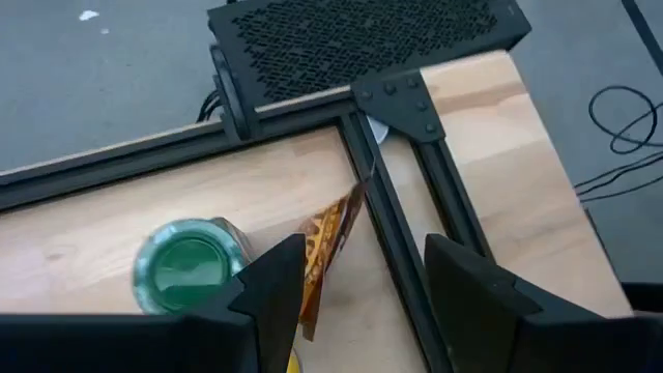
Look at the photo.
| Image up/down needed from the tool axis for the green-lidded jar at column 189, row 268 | down |
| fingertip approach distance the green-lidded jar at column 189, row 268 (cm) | 2.4 |
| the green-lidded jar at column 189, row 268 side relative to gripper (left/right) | left |
